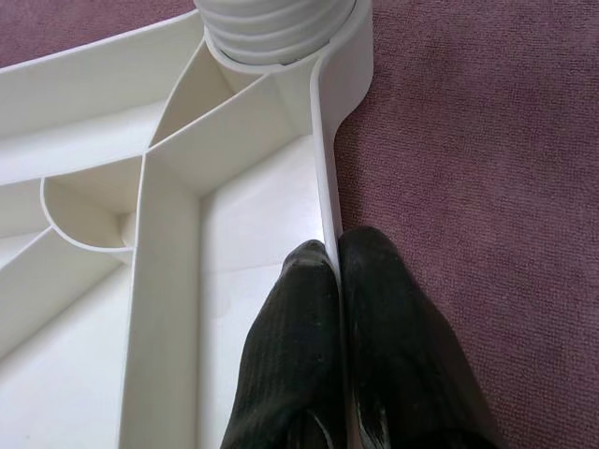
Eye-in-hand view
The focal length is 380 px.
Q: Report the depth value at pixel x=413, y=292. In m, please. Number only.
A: 0.068
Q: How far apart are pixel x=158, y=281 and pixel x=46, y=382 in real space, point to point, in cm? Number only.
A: 7.1
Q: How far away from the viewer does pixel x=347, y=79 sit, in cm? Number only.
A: 12.9
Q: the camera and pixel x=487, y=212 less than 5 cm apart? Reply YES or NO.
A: NO
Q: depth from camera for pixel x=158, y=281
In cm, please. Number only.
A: 12.2
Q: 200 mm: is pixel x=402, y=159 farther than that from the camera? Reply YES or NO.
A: NO
